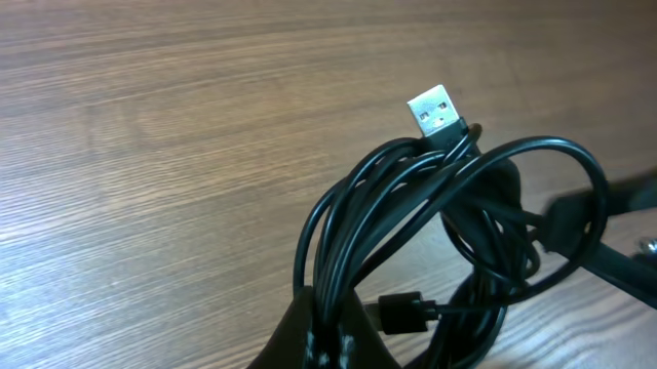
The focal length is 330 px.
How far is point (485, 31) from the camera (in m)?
0.436
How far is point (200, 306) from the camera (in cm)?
26.2
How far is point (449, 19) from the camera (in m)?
0.422
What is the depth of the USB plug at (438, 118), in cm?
10.5
